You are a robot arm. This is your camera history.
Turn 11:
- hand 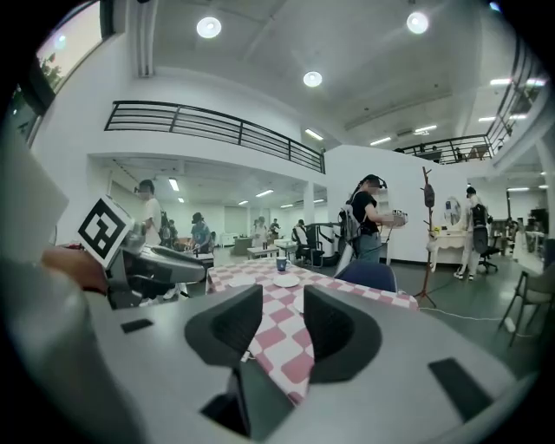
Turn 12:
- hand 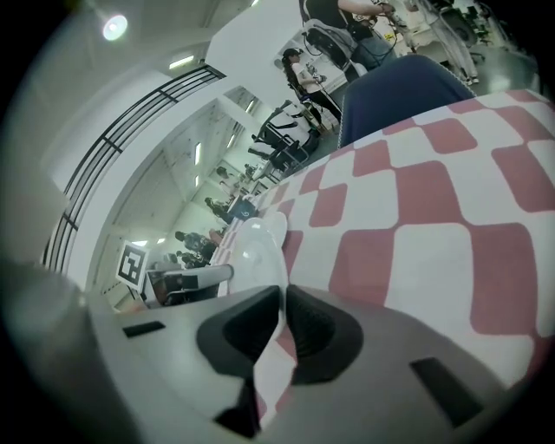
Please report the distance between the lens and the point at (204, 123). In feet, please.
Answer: 9.0 feet.
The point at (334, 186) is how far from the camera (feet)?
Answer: 0.7 feet.
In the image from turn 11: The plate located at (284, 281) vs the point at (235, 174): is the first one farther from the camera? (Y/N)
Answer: N.
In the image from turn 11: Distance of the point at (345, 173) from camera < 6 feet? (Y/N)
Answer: N.
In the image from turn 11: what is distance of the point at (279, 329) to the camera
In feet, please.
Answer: 1.1 feet.
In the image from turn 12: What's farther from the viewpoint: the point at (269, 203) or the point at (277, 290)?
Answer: The point at (269, 203).
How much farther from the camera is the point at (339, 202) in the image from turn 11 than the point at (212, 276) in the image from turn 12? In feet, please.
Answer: 12.1 feet.
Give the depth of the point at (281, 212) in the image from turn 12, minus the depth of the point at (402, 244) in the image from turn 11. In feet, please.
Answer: -6.9 feet.
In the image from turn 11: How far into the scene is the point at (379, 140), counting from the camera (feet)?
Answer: 13.3 feet.
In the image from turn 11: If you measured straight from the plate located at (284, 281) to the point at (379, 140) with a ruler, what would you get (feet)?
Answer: 20.5 feet.
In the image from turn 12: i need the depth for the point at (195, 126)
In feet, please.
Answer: 8.1 feet.
